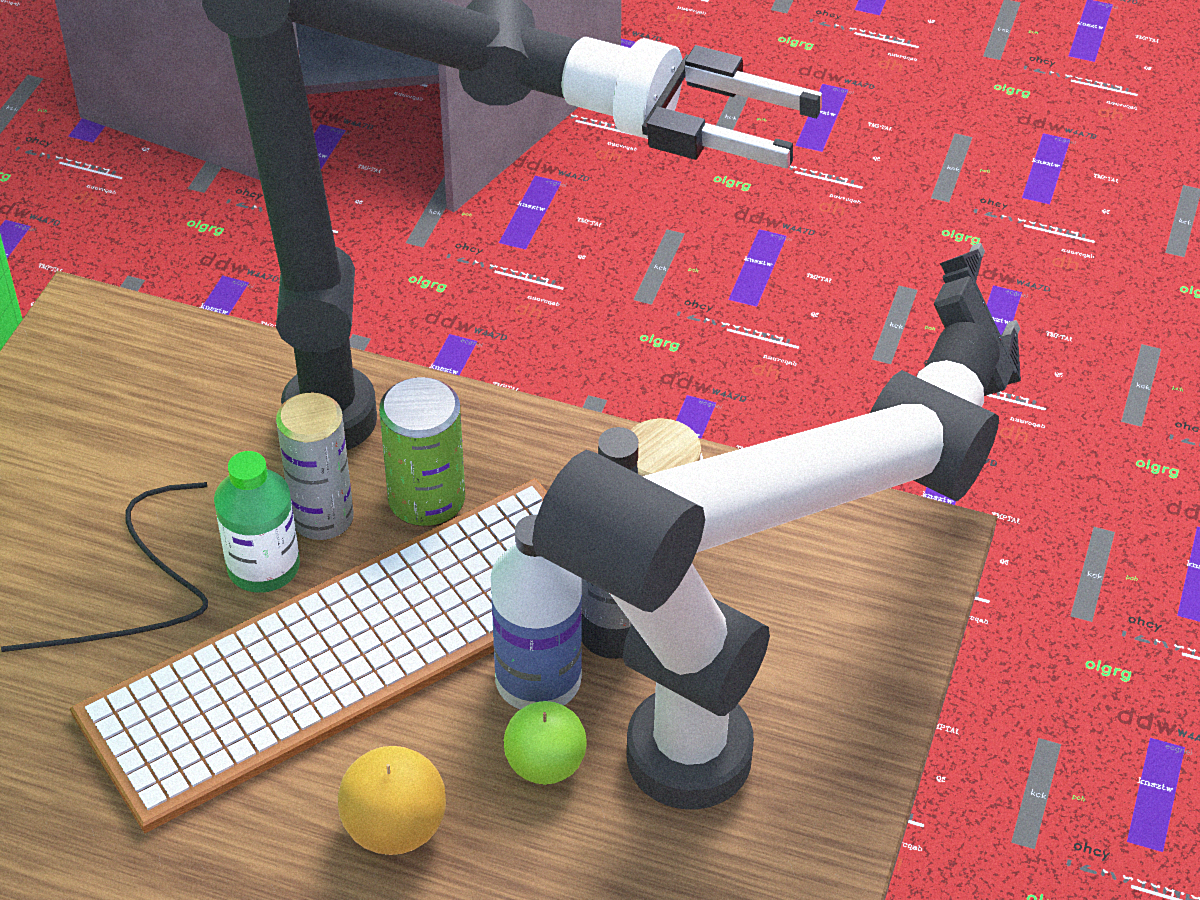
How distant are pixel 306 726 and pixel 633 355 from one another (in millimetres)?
1497

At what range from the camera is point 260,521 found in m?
1.82

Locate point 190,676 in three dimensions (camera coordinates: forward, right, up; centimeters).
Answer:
(180.8, -32.5, -18.0)

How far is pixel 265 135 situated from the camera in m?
1.73

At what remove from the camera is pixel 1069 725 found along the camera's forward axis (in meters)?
2.80

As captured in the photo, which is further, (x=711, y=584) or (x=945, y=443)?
(x=711, y=584)

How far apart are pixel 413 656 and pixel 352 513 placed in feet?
0.54

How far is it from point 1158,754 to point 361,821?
1395 mm

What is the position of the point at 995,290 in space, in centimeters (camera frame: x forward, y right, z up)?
(329.9, 57.2, 23.1)

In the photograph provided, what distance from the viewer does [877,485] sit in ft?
5.40

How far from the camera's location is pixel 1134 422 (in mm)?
3132

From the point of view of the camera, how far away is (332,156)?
347.8 centimetres

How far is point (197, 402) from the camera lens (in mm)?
2024

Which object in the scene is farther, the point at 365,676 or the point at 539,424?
the point at 539,424

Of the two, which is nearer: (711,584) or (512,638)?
(512,638)

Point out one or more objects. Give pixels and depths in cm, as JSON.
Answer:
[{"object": "can", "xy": [423, 451], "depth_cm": 185.5}]

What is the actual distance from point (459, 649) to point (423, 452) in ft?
0.54

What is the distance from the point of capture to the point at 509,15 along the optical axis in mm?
1842
